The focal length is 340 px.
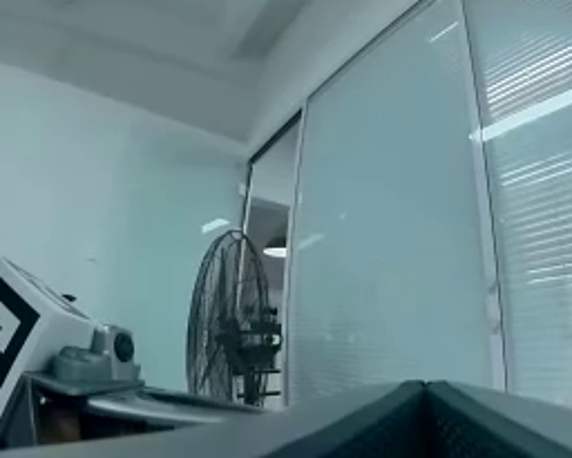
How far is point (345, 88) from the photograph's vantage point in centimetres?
157.0

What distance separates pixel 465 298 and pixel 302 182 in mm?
1140

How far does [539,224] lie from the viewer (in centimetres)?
60.2

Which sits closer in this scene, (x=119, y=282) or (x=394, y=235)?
(x=394, y=235)

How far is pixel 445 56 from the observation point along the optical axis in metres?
0.981

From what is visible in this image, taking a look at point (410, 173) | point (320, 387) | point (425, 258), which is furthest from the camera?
point (320, 387)

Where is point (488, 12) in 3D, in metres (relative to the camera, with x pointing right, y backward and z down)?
(0.602, -0.848, -0.734)

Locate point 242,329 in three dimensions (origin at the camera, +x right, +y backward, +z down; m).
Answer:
(-0.162, -1.224, 0.349)

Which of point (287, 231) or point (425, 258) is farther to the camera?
point (287, 231)

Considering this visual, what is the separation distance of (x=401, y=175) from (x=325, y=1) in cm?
179.4

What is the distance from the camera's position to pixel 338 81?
164.8cm

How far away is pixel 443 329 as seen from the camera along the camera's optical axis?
2.629ft

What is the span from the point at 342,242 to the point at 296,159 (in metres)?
0.713

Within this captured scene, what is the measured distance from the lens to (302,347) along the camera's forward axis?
145.4 cm

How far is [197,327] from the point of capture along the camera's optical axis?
1.494 meters

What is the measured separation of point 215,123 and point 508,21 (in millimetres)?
2335

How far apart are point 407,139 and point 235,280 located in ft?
2.679

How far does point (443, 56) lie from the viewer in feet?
3.255

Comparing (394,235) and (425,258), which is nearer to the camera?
(425,258)

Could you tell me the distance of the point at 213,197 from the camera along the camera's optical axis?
258.4 cm

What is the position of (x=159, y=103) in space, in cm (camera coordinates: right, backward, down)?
(-100.2, -264.2, -92.7)

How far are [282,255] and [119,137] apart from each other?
1510 mm

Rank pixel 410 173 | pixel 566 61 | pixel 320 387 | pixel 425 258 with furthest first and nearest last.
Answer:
pixel 320 387
pixel 410 173
pixel 425 258
pixel 566 61
